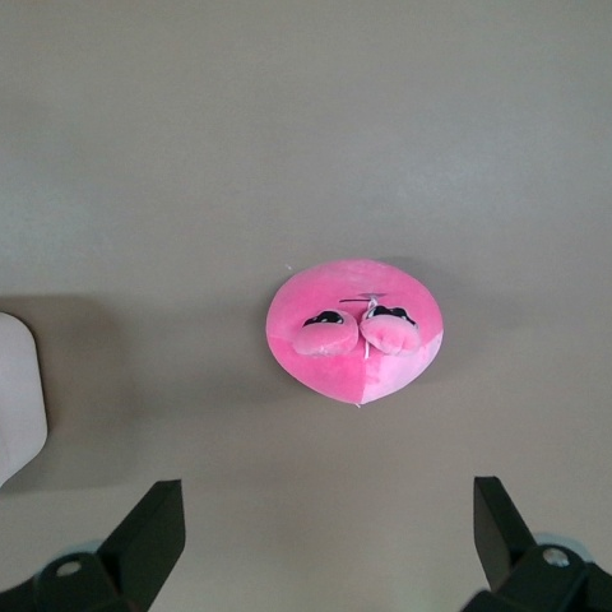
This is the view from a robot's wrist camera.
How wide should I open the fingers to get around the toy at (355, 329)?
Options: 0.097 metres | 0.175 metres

0.175 metres

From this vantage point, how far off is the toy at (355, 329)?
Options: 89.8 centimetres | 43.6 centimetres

43.6 centimetres

